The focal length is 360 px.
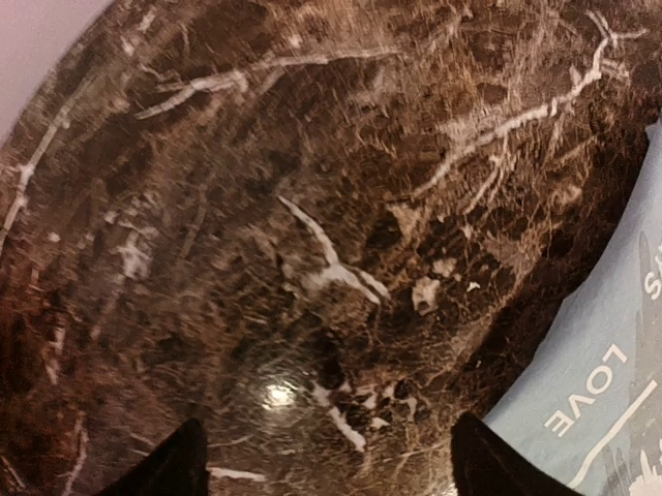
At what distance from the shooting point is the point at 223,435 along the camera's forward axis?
16.2 centimetres

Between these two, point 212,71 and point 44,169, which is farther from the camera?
point 44,169

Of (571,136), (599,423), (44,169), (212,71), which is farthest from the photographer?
(44,169)

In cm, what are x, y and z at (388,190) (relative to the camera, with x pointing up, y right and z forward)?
(2.8, 3.1, 16.4)

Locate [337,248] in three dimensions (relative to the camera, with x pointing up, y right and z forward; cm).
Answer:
(0.0, 0.7, 16.5)

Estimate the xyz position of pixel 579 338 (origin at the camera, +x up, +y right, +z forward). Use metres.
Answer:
(-0.035, 0.102, 0.112)

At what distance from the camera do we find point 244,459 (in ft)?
0.52

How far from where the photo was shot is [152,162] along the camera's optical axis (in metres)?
0.20

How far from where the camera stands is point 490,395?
0.460ft

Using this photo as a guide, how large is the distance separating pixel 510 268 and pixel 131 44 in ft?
0.99

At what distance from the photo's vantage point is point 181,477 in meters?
0.07

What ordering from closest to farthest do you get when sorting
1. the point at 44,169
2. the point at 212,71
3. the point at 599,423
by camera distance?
the point at 599,423 < the point at 212,71 < the point at 44,169

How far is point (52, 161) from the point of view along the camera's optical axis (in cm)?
22.0

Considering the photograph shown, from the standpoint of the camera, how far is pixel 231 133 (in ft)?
0.61

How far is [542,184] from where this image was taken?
0.489ft

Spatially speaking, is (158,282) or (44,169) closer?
(158,282)

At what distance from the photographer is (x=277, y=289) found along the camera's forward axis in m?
0.17

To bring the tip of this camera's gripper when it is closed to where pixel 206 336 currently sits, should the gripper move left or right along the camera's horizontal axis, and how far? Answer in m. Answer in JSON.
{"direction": "left", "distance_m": 0.062}

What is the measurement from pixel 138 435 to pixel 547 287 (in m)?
0.24

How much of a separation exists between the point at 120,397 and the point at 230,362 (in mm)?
83

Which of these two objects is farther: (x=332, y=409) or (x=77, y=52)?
(x=77, y=52)

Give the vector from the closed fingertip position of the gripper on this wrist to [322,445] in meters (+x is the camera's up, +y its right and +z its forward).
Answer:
(-0.040, -0.002, 0.059)

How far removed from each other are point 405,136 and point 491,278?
0.08 m

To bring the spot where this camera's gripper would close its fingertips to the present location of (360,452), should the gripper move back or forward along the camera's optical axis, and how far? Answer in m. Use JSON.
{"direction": "forward", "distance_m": 0.056}

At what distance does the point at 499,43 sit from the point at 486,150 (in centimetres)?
7.3

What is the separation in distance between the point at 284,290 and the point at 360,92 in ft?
0.36

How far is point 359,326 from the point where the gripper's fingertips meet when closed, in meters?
0.07
